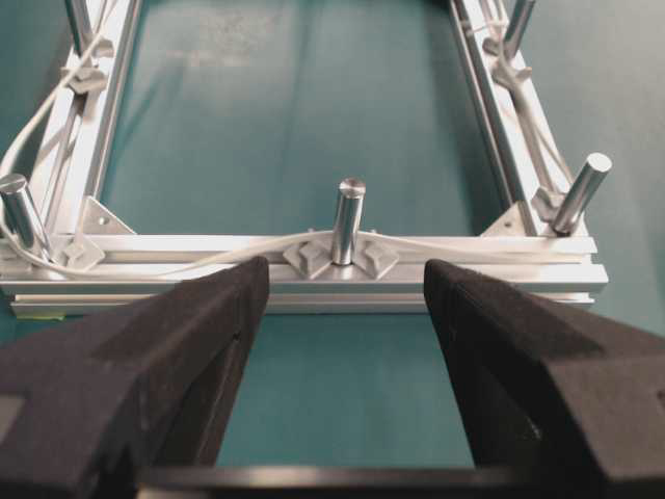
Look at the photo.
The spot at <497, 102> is 29 millimeters above the tabletop.
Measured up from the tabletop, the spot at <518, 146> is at 28 millimeters.
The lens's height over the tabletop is 300 millimeters.
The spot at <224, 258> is 30 millimeters above the tabletop.
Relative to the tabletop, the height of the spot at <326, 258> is 33 millimeters.
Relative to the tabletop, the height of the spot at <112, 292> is 21 millimeters.
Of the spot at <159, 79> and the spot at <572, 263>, the spot at <159, 79> is lower.
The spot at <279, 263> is 27 millimeters above the tabletop.
